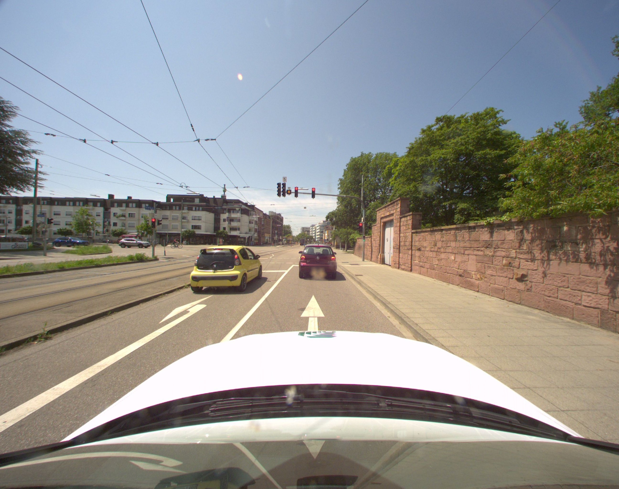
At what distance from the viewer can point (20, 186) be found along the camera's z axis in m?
25.6

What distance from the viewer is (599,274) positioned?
3770 mm

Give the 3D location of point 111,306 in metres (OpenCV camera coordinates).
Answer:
(-4.55, 1.41, 5.21)

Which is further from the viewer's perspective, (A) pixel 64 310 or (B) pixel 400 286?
(B) pixel 400 286

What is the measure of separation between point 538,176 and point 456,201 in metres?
13.1

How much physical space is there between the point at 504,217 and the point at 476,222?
0.94 meters

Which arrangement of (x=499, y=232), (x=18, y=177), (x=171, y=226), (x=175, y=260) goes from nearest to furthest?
1. (x=499, y=232)
2. (x=175, y=260)
3. (x=18, y=177)
4. (x=171, y=226)

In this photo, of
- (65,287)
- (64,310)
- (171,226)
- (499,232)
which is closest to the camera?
(64,310)

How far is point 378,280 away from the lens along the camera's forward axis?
28.5 ft

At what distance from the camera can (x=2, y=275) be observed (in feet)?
27.4

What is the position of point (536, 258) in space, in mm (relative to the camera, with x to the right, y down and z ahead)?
(4645, 324, 4840)

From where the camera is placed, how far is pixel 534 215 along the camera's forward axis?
4.62 m

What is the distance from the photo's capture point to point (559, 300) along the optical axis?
4.38 meters

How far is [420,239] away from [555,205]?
6.25m

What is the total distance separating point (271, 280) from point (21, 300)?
6438 millimetres

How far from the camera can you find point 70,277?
8.90 metres

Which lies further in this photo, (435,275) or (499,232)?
(435,275)

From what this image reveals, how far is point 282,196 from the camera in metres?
18.8

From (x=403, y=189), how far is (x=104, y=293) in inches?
727

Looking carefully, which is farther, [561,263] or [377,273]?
[377,273]

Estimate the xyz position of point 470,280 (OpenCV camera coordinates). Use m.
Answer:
(4.66, 1.11, 6.91)

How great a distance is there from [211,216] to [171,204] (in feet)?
37.5

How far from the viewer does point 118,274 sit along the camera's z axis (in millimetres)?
9888
